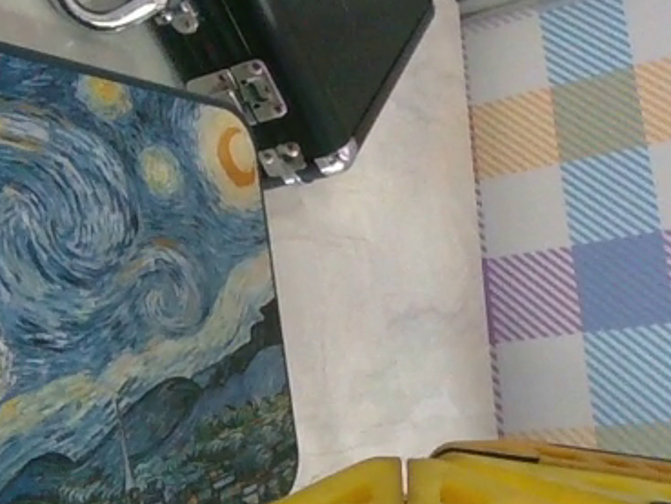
Is pixel (x=422, y=90) nearer than 400 mm to the camera or not?
1) Yes
2) No
2)
At what distance from the camera does pixel (x=6, y=302) appear?
1) 154 mm
2) 315 mm
1)
Tell me the distance from the viewpoint to pixel (x=368, y=293).
1) 655 mm
2) 326 mm
3) 462 mm
3)
is pixel (x=619, y=228) closer than 320 mm to the camera
1) Yes
2) No
2)
Report the depth value at pixel (x=193, y=450).
1) 196 mm
2) 126 mm
1)
